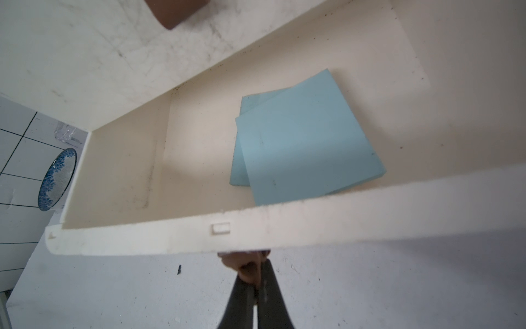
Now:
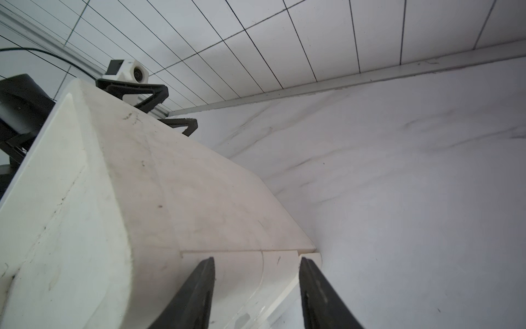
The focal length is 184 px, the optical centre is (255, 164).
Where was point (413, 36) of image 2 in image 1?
out of view
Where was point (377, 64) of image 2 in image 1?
out of view
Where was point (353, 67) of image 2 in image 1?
out of view
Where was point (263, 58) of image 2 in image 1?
out of view
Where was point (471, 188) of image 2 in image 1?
out of view
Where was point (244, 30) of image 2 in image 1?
out of view
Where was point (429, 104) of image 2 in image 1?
out of view
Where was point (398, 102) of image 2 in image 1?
out of view
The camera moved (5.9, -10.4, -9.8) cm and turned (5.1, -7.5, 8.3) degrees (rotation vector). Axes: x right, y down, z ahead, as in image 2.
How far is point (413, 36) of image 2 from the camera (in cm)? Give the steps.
Match in image 1: out of view, so can't triangulate
Depth by eye ≈ 25.9 cm
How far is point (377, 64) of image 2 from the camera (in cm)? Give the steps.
Match in image 1: out of view, so can't triangulate
Depth by eye ≈ 31.2 cm
